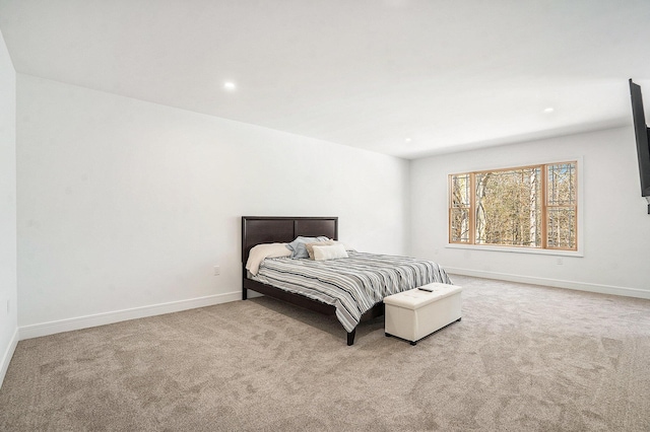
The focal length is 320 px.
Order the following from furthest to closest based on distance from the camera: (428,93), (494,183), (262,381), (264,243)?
(494,183)
(264,243)
(428,93)
(262,381)

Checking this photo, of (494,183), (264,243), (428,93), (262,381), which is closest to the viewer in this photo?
(262,381)

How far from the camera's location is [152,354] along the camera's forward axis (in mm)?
2830

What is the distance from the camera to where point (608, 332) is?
3.38 m

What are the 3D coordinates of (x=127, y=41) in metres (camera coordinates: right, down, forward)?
(-1.60, -1.42, 2.63)

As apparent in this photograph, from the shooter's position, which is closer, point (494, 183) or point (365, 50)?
point (365, 50)

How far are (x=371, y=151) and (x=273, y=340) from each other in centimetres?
472

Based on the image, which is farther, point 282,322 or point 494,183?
point 494,183

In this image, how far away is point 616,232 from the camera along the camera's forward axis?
5051 millimetres

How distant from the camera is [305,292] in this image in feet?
11.6

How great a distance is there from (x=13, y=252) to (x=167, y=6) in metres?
2.63

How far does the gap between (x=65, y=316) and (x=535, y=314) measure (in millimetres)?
5348

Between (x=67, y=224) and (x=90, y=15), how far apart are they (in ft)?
7.07

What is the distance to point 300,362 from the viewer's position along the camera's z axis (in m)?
2.67

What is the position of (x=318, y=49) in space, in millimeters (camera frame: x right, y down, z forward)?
(-56, -1406, 2730)

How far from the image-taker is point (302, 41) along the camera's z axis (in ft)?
8.55

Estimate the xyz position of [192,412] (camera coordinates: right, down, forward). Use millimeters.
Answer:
(-814, 1206, 1991)

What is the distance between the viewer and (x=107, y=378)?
2.40 metres

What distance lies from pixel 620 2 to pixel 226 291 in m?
4.88

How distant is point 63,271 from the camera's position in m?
3.40

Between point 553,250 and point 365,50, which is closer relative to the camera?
point 365,50

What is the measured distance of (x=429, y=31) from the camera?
2465mm

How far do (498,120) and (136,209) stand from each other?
495 centimetres
